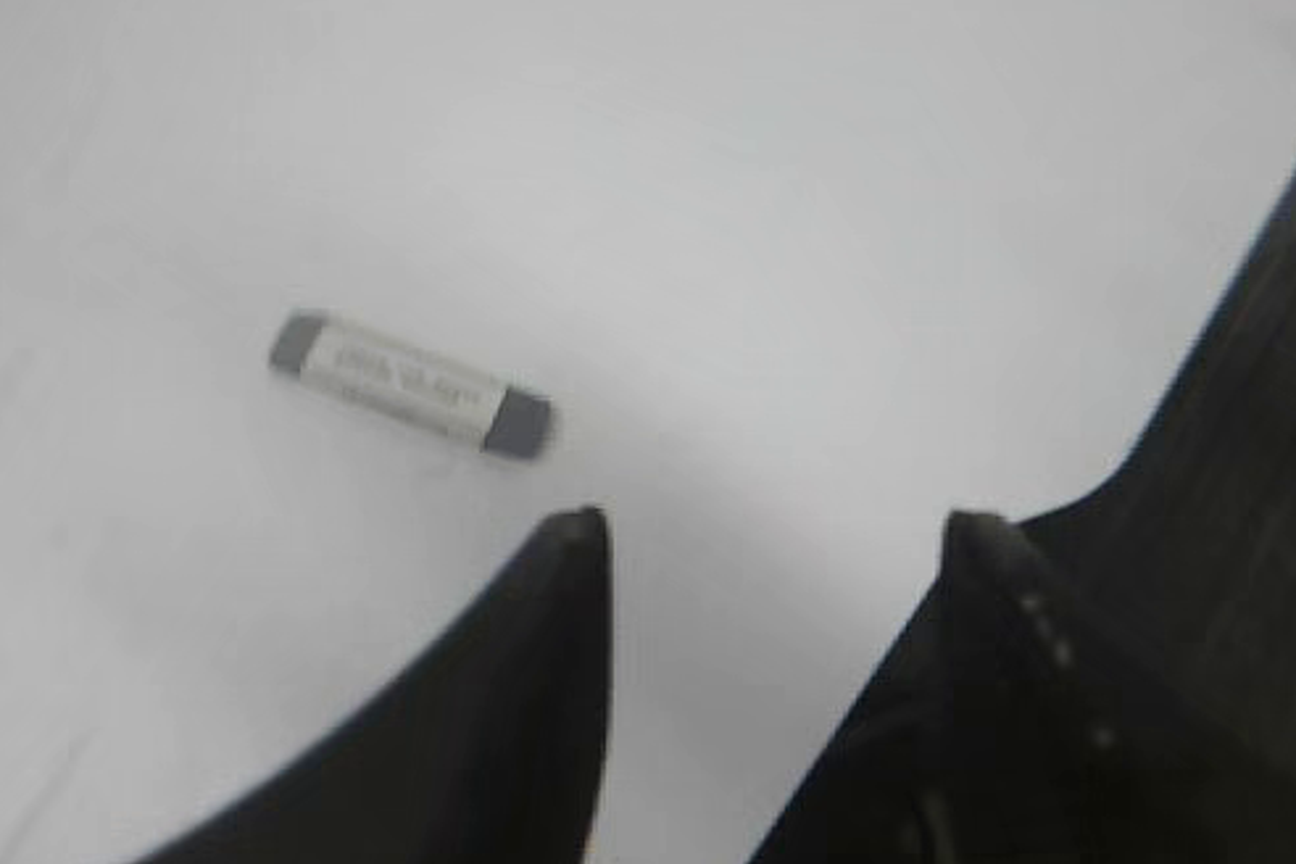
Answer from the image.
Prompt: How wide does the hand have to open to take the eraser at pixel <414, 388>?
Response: about 1.7 cm

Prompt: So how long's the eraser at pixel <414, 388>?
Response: about 6.6 cm

